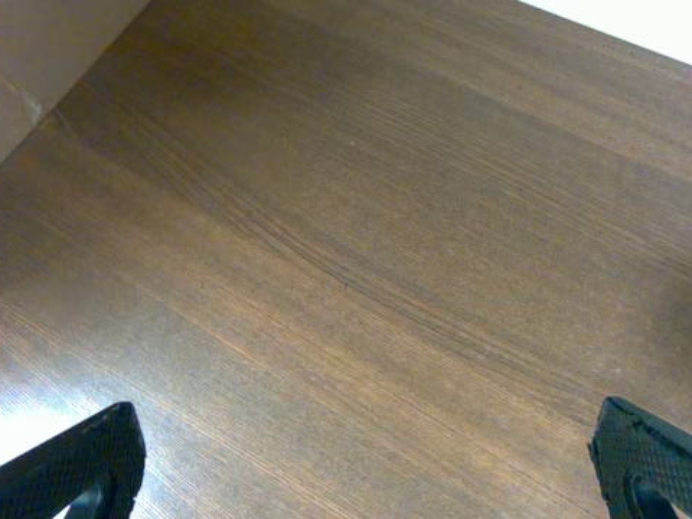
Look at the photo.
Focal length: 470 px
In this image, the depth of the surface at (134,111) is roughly 0.569 m.
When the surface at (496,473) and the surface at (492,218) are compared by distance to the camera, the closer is the surface at (496,473).
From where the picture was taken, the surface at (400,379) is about 0.428 m away.
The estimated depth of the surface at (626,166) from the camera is 0.474 m.
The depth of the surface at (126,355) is 0.467 m.
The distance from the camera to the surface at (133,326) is 0.476 m.
